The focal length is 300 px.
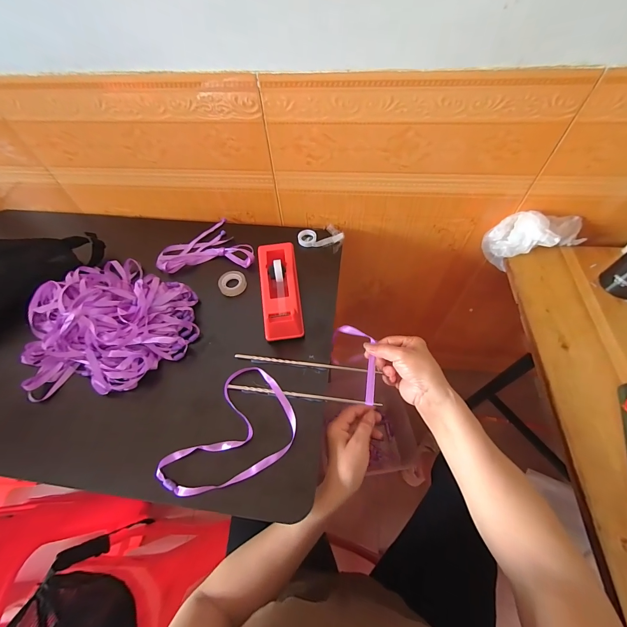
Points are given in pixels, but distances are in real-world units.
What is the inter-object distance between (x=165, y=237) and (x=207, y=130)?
32.5 centimetres

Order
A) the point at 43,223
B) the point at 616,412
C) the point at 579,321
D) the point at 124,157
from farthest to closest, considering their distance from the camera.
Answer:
the point at 43,223 > the point at 124,157 > the point at 579,321 > the point at 616,412

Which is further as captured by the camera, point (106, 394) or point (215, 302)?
point (215, 302)

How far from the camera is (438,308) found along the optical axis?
86.2 cm

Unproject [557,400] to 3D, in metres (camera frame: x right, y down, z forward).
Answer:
(0.353, 0.126, 0.436)

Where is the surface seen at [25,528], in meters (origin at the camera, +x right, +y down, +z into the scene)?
(-0.658, 0.490, 0.689)

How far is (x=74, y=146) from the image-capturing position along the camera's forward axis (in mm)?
556

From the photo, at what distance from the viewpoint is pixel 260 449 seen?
0.405 metres

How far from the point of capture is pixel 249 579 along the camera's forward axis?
1.182 ft

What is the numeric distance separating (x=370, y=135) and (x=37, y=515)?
3.623 feet

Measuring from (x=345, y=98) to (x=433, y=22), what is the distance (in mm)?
131

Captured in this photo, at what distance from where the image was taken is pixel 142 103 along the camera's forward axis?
18.83 inches

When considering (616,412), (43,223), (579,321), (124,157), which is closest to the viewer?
(616,412)

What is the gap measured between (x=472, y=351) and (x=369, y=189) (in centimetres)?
73.1

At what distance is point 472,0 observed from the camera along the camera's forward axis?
14.05 inches

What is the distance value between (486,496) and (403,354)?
0.596ft

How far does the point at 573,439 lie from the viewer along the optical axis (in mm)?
407

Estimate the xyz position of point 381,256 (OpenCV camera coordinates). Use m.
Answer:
(0.162, -0.135, 0.722)

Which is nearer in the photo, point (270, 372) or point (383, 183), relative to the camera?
point (270, 372)

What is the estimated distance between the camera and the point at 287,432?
0.411 metres

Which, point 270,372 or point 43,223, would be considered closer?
point 270,372

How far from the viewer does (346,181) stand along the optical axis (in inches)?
21.92

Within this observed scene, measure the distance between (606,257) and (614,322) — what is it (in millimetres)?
151
